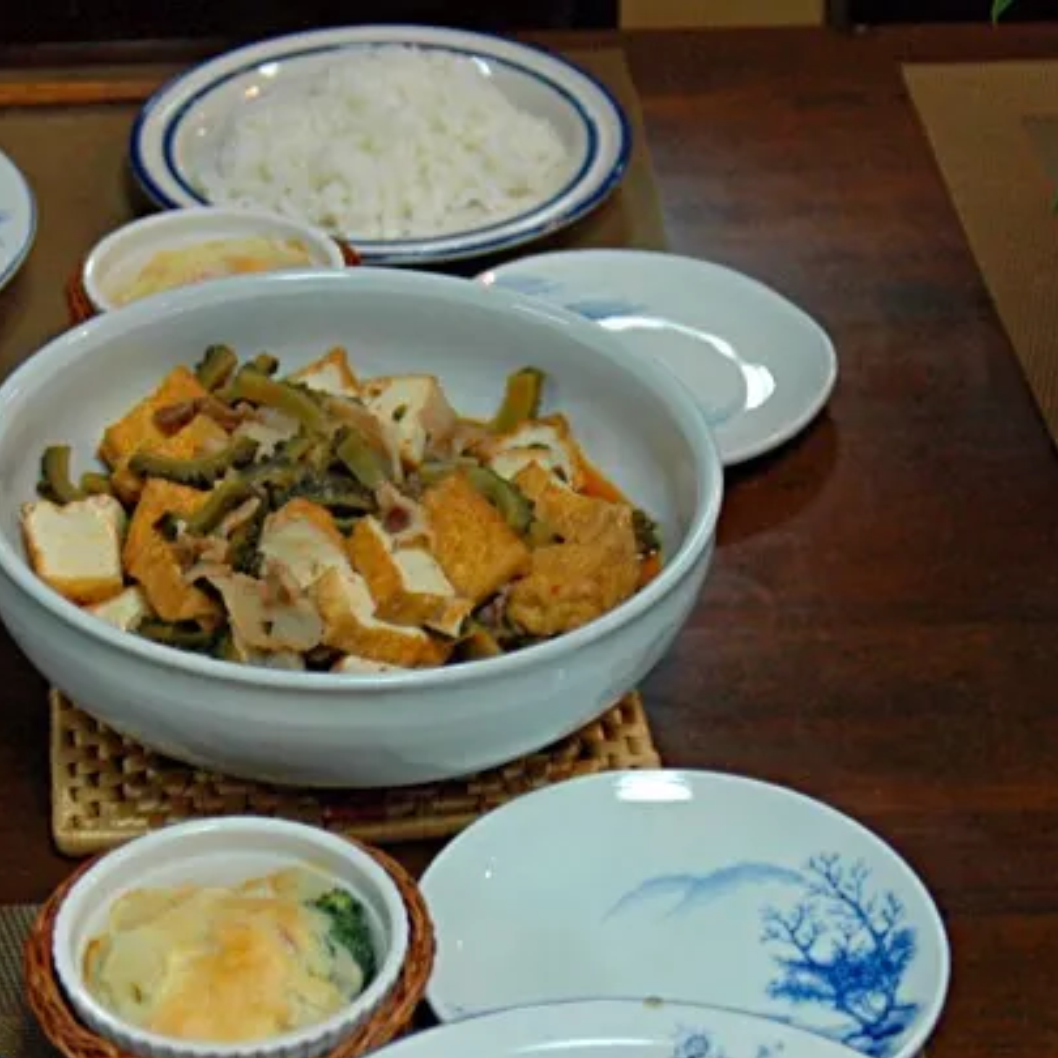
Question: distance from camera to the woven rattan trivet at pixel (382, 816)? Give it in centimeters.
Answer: Around 108.7 cm

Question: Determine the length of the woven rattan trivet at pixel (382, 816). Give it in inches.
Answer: Around 7.4 in

